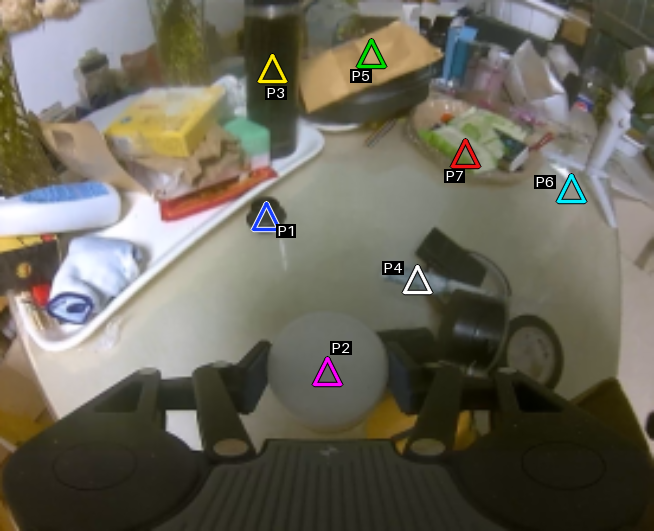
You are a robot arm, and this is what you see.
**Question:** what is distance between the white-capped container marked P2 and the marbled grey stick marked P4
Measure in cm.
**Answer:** 17.1 cm

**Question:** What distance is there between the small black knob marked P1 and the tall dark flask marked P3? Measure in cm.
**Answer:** 17.3 cm

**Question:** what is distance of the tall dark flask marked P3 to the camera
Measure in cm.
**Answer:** 32.7 cm

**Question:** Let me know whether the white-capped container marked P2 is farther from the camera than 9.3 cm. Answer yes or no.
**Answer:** yes

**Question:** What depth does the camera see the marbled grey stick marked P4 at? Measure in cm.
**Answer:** 27.8 cm

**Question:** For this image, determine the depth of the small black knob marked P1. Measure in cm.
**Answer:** 32.6 cm

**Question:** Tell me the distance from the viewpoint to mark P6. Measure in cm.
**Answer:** 44.1 cm

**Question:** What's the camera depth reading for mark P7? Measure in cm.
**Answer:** 39.2 cm

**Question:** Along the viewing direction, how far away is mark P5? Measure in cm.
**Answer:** 40.8 cm

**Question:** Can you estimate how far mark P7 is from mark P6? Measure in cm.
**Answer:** 23.6 cm

